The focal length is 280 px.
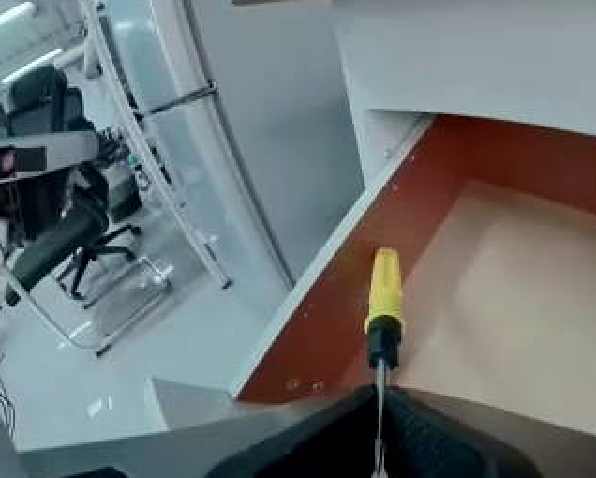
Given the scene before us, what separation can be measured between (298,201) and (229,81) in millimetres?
246

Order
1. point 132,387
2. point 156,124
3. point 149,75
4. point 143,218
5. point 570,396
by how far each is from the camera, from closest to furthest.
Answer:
1. point 570,396
2. point 149,75
3. point 156,124
4. point 132,387
5. point 143,218

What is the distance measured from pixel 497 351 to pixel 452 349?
3.5 centimetres

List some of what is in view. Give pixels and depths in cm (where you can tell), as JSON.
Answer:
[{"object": "screwdriver", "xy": [381, 308]}, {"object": "open drawer", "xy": [338, 280], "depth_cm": 19.4}]

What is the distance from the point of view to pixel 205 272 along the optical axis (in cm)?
130.0

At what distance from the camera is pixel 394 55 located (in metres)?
0.134

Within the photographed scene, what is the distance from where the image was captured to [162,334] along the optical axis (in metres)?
1.096

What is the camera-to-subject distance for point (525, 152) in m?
0.186

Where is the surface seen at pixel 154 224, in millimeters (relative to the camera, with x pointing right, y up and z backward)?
(-1024, 110, -2041)

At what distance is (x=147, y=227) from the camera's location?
2052 millimetres

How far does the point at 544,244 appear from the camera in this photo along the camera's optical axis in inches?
6.92

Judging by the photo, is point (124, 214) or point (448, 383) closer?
point (448, 383)

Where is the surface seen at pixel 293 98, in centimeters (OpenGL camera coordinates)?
(-1.7, 24.7, -48.7)

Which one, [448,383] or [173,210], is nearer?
[448,383]

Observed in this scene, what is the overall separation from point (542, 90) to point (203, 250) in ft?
3.646

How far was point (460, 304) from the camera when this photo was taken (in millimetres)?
201

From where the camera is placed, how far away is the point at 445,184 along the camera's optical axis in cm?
23.3

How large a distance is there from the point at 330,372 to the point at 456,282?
0.132 metres
